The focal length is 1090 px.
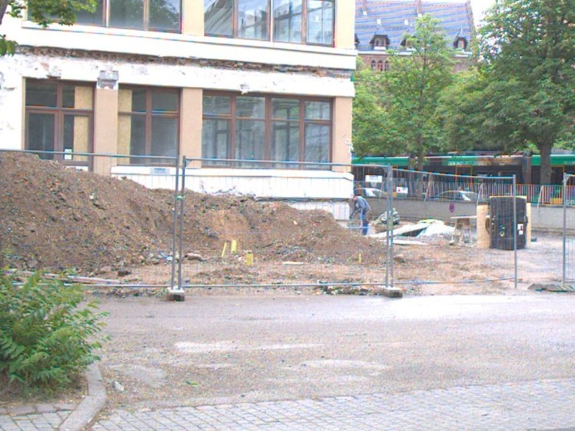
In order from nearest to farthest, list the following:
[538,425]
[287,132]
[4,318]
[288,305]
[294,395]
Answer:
[538,425], [4,318], [294,395], [288,305], [287,132]

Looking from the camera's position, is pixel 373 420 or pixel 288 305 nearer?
pixel 373 420

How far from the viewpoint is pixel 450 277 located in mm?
20328

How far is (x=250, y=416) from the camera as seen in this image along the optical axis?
775 centimetres

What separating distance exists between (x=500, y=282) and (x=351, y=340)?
29.4 ft

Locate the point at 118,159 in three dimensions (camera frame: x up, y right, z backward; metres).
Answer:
(1.73, -5.45, -35.77)

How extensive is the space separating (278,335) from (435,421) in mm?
4961

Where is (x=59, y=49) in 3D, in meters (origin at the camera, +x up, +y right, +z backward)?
(4.96, -7.13, -34.65)

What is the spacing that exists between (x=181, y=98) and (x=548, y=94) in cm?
1736

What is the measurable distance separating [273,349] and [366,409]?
309 centimetres

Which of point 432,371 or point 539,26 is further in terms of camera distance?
point 539,26

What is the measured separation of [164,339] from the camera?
38.6 feet

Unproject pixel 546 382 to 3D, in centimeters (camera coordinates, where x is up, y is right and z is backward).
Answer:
(-135, 219, -918)

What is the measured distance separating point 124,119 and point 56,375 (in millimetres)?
28798

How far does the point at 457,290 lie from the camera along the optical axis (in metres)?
18.2

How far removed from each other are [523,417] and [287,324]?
5.87 m

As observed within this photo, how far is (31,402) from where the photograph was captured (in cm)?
758

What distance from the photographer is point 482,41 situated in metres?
47.7

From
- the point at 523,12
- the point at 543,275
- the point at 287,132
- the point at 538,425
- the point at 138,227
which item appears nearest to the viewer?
the point at 538,425

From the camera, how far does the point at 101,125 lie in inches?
1391

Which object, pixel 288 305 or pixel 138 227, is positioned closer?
pixel 288 305

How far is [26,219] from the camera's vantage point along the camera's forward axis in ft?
68.2

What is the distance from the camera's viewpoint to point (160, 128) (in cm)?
3932
